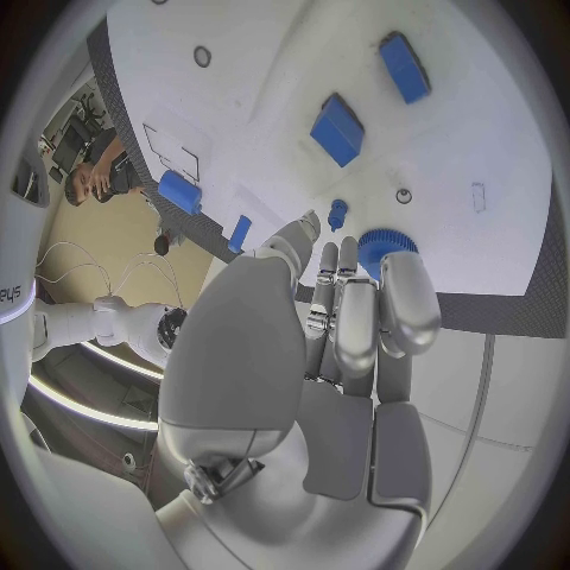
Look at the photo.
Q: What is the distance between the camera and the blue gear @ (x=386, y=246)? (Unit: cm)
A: 12.0 cm
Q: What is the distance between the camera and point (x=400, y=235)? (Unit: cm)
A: 11.1 cm
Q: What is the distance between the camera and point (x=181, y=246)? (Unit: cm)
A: 179.8 cm
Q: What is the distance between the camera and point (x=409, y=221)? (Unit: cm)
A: 9.8 cm
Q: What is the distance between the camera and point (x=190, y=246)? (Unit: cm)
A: 178.3 cm
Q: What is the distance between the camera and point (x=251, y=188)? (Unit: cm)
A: 15.3 cm
